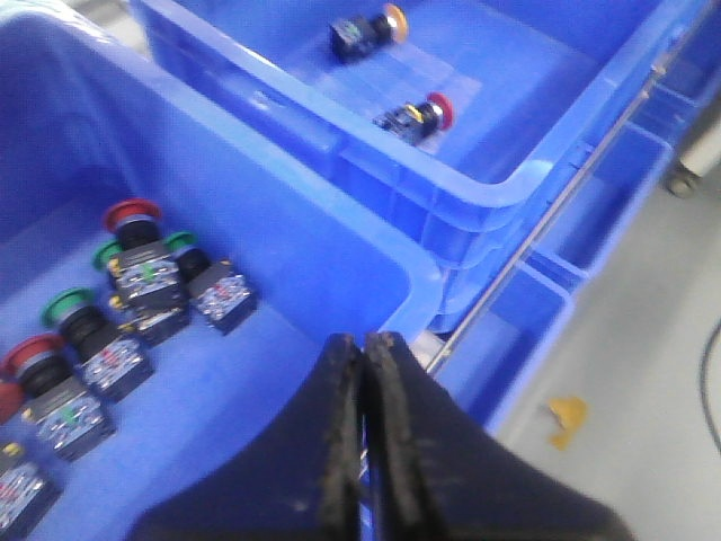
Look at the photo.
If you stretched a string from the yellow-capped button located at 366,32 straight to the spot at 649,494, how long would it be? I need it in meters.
It's about 1.010 m.
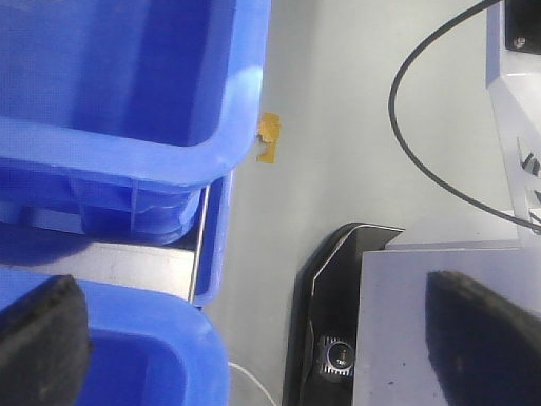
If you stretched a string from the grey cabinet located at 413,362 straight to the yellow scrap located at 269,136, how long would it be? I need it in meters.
It's about 0.617 m.
